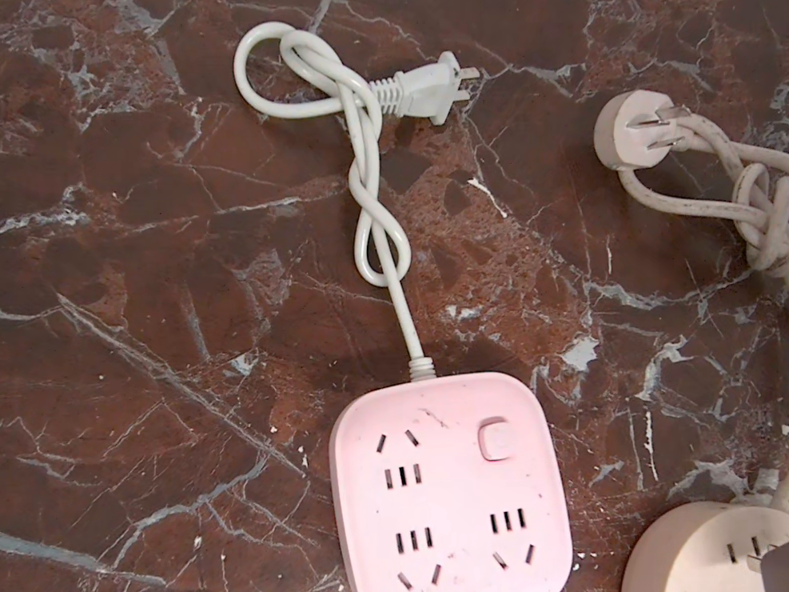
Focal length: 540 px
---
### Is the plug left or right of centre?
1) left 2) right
2) right

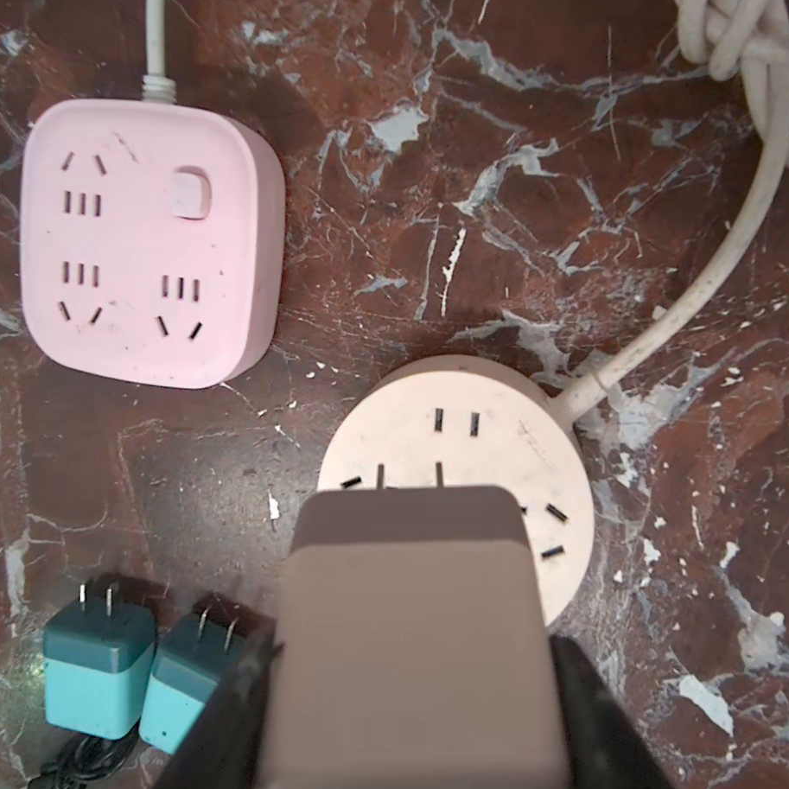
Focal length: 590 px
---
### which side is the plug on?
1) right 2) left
2) left

